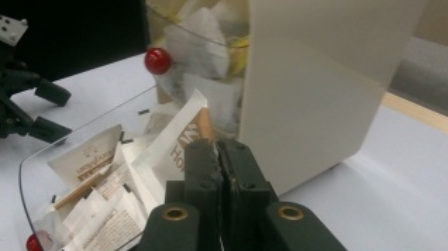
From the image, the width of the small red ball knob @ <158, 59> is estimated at 1.6 cm.
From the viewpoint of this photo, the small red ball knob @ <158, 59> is 19.2 cm away.
